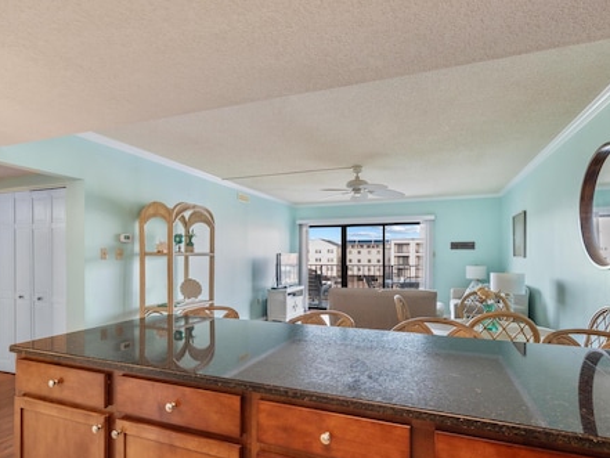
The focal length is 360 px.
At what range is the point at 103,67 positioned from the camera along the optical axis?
1653 mm

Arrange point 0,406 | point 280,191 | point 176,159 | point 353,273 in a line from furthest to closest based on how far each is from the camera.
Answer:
point 353,273, point 280,191, point 176,159, point 0,406

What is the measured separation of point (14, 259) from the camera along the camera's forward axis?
3.87 metres

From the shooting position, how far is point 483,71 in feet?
7.52

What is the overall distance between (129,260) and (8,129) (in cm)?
169

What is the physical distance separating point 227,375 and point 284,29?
4.04ft

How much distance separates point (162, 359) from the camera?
4.16 feet

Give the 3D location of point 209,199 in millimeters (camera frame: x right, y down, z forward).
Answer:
(-1354, -391, 5175)

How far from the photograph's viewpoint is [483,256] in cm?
668

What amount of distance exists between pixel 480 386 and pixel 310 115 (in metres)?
2.44

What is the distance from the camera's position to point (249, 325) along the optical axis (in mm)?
1945

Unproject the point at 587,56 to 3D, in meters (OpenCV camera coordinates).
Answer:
(1.60, -0.97, 2.13)

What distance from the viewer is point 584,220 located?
281cm

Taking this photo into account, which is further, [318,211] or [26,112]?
[318,211]

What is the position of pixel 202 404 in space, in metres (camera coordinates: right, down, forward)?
(-0.33, 0.57, 1.14)

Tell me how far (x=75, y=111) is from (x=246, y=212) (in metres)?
4.08

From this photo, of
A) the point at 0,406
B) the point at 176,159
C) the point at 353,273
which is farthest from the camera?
the point at 353,273

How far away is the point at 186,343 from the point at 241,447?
0.57 metres

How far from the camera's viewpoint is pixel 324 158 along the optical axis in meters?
4.25

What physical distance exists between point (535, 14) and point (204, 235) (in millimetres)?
4434

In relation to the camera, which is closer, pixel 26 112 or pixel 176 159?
pixel 26 112

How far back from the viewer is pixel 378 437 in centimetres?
92

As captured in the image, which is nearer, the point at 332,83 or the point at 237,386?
the point at 237,386
